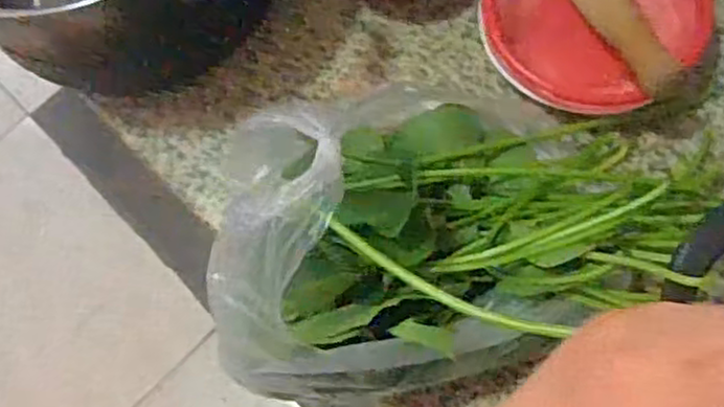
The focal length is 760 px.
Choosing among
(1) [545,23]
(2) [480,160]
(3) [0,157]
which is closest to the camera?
(2) [480,160]

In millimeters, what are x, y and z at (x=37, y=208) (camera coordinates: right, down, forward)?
(-667, 10, 1666)

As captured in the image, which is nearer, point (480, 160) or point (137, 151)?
point (480, 160)

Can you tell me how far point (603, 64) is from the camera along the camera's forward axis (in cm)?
59.3

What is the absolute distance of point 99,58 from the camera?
0.632 m

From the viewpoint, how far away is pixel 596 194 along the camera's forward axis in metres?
0.525

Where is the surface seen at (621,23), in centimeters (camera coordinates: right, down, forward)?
(20.7, -14.3, 58.9)

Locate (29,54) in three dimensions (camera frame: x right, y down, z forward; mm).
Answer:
(-252, -114, 614)

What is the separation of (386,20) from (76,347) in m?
1.254

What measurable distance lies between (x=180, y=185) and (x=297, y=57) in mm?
148

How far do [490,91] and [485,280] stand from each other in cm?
18.5

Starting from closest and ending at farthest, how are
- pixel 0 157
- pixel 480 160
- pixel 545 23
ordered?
pixel 480 160, pixel 545 23, pixel 0 157

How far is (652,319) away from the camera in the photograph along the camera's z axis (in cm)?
27.0

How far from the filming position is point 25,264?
5.432ft

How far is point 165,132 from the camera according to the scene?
649mm

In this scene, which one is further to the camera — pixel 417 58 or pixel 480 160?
pixel 417 58

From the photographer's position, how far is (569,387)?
27.5 cm

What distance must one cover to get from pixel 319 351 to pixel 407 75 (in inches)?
11.65

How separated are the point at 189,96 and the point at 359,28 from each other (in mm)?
154

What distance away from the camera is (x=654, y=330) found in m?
0.264

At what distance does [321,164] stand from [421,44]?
1.058ft

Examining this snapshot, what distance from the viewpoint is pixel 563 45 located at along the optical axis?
61.2 centimetres

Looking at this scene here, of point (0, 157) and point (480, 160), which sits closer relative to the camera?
point (480, 160)
